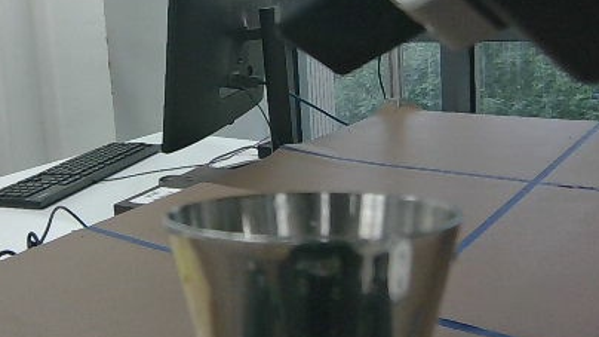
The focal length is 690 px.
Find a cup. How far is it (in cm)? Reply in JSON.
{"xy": [313, 290], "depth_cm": 19.0}
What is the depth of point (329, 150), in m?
1.114
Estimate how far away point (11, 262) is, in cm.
72.1
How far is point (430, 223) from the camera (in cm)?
25.3
